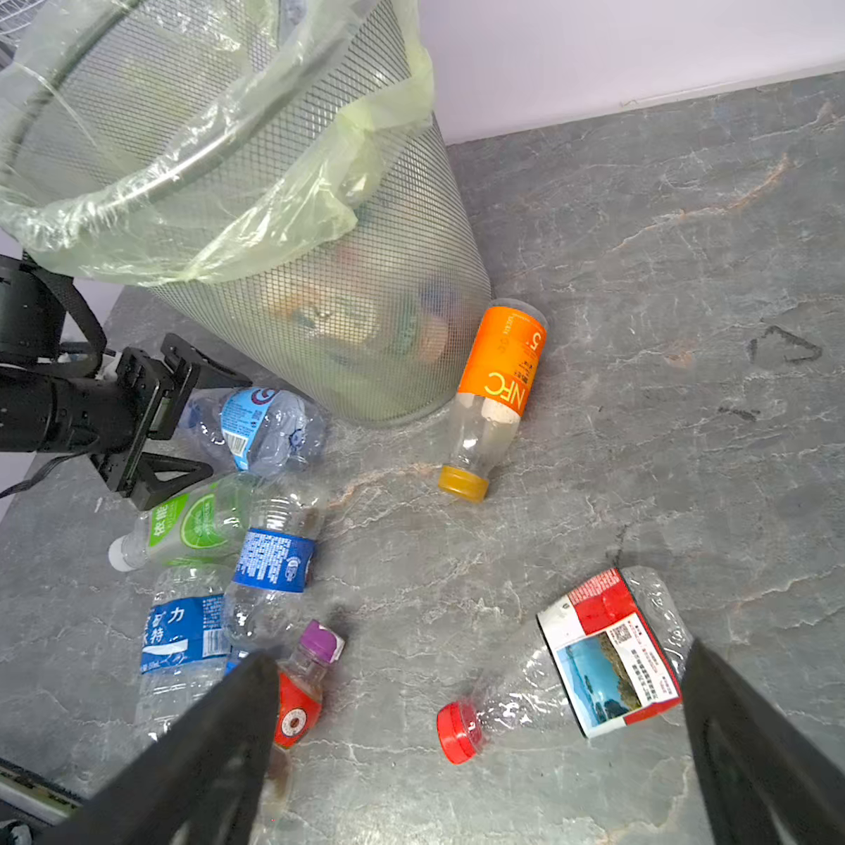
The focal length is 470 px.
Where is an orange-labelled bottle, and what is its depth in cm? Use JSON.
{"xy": [511, 339], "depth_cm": 38.9}
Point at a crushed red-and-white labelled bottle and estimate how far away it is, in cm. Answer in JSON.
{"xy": [586, 673], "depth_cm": 28.8}
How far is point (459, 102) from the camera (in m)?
0.59
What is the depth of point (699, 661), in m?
0.09
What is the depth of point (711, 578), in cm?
32.6
